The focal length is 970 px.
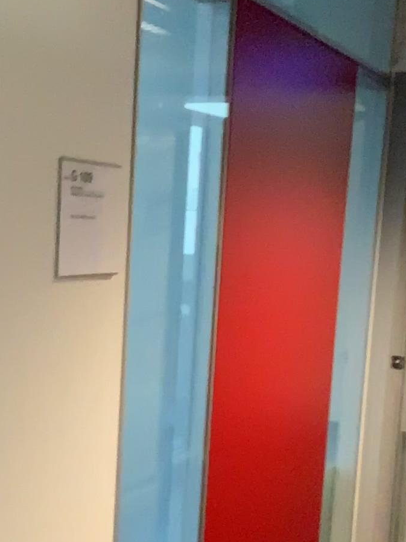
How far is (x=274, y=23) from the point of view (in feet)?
8.99

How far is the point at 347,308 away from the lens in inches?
145

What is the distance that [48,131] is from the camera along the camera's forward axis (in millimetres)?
1696

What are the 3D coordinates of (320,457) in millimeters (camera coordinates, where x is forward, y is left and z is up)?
(3286, -402, -641)

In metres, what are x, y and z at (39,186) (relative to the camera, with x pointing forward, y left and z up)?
(1.68, 0.28, 0.14)

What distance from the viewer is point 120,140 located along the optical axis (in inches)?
74.4

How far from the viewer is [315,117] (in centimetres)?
291

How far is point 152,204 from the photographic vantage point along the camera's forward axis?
2.38 m

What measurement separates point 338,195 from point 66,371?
1536mm

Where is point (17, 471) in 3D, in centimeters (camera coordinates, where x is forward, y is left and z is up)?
(167, 32, -35)

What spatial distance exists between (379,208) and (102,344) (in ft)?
7.04

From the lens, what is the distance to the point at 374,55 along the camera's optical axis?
376 centimetres

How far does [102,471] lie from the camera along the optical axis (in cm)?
195

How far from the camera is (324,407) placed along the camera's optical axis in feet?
10.9
